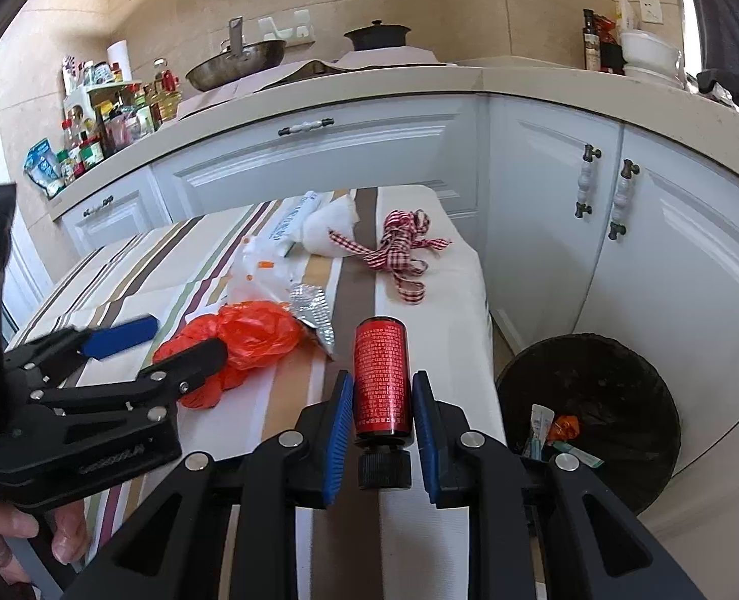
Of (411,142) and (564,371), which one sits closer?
(564,371)

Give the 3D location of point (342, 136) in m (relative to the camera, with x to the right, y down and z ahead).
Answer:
(-0.063, -0.360, 0.619)

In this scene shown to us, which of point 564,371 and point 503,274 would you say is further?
point 503,274

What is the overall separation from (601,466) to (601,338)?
0.617 ft

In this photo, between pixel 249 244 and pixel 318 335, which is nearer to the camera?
pixel 318 335

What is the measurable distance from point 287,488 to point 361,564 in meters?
0.071

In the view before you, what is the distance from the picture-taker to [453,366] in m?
0.168

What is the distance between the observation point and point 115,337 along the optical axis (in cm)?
14.8

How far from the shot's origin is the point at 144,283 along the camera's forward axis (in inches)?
12.27

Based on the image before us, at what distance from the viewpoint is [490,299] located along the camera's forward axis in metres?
0.906

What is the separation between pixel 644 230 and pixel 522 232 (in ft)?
1.151

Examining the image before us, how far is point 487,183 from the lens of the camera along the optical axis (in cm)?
72.6

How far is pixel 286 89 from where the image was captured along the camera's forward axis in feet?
1.700

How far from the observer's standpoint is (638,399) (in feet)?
1.007

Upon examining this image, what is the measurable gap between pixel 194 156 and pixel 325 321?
0.637 m

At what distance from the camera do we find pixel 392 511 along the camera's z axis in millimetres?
111

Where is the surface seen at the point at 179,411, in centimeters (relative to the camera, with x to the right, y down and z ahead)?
(-12.3, 7.1, 16.4)
